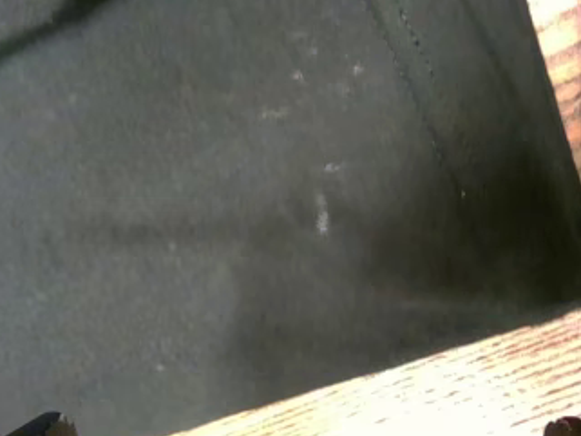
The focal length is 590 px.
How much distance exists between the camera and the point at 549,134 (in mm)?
135

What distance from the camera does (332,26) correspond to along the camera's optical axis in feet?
0.469

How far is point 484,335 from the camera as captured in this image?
5.83 inches

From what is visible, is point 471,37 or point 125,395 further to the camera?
point 125,395

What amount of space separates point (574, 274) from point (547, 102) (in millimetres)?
42

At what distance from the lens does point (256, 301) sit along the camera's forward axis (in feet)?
0.534

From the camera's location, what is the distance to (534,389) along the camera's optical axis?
5.81 inches

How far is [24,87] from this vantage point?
16.8cm

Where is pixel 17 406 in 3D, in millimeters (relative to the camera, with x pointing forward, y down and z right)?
(193, 62, -89)

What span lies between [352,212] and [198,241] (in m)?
0.044

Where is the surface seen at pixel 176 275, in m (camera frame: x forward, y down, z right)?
(0.168, 0.017, -0.032)

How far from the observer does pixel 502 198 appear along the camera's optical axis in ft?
0.461

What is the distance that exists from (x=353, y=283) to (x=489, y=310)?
35mm

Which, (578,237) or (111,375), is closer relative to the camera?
(578,237)

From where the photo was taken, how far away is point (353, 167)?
148 millimetres

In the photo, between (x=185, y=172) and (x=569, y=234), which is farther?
(x=185, y=172)

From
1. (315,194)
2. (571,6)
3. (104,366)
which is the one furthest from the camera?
(104,366)

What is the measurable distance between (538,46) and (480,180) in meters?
0.033

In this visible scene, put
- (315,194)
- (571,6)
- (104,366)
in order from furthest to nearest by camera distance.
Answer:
(104,366) > (315,194) > (571,6)

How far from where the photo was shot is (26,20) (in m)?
0.163

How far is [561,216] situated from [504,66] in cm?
3.8

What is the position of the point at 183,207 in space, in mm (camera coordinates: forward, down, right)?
(163, -3, -29)

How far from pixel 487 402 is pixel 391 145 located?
72 millimetres
